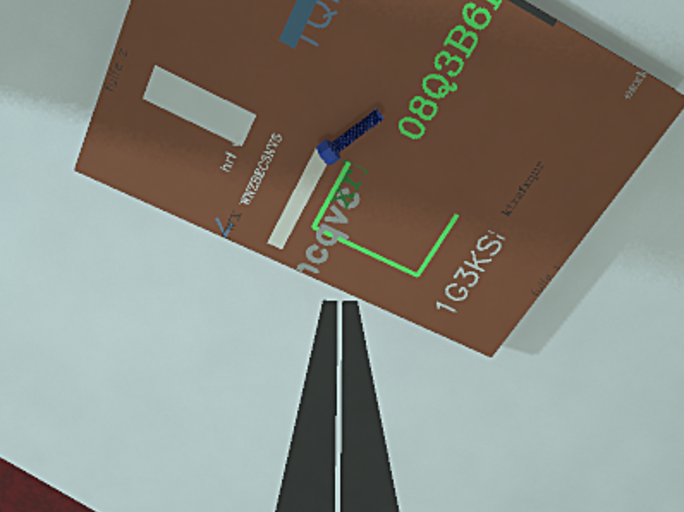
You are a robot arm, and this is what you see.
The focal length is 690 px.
The TCP, moving up or down in the tool frame to center on the book, needs to go 2 centimeters up.
Measured against the claw, pixel (430, 483) lies right.
In this camera frame, the fingers aim at pixel (430, 483) once they move down.
Projected onto the approach axis, the distance from the fingertips to the book comes to 14 centimeters.
